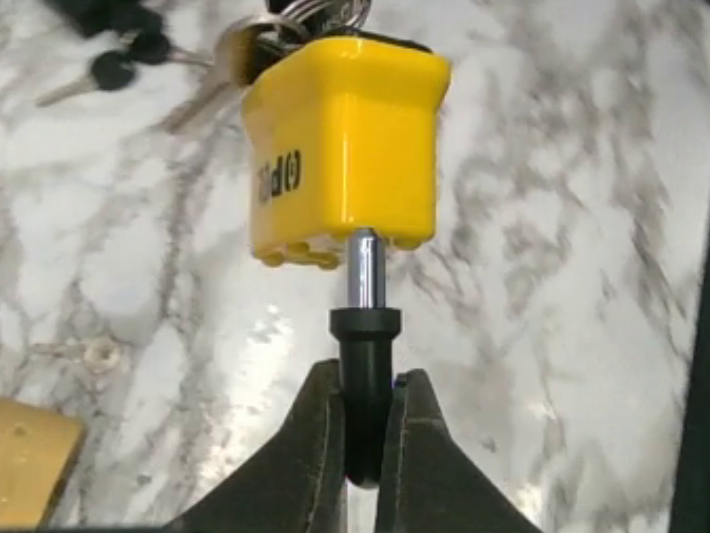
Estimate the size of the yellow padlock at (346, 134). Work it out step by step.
Physical size ≈ 3.4 cm
Edges: (346, 36), (346, 237)
Apparent size = 237 - 36 = 201 px
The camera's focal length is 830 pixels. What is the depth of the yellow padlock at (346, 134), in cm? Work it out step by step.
Distance = focal length · physical size / apparent size = 830 · 3.4 / 201 = 14.0 cm
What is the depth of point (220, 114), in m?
0.521
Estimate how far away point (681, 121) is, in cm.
59.7
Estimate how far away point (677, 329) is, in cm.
51.6
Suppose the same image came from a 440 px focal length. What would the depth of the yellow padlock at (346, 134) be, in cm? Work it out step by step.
Distance = focal length · physical size / apparent size = 440 · 3.4 / 201 = 7.4 cm
